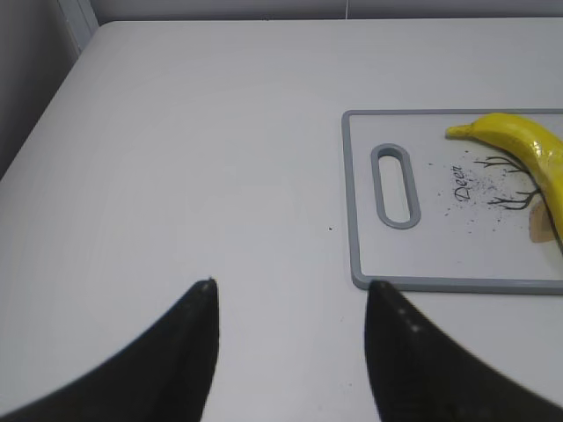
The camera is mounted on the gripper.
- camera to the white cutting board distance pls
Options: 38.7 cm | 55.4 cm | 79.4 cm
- 38.7 cm
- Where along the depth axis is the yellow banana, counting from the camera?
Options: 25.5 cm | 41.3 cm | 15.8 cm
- 41.3 cm
